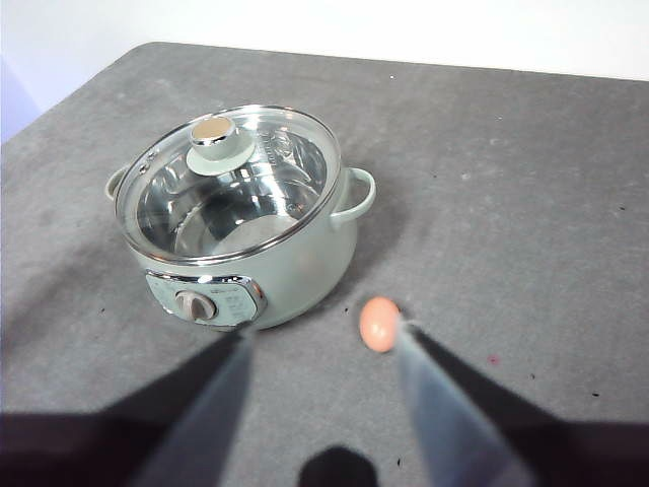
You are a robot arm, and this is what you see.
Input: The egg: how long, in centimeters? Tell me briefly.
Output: 5.4 cm, roughly.
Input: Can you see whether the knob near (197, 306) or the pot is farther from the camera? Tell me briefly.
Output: The pot.
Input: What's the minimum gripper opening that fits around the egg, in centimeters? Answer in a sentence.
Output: I'd put it at 3.5 cm.
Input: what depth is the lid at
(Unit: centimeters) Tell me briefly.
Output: Maybe 54.9 cm.
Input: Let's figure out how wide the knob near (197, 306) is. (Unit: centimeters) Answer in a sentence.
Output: I'd say 3.5 cm.
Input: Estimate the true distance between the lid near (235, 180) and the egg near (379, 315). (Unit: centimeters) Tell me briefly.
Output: About 24.0 cm, straight-line.
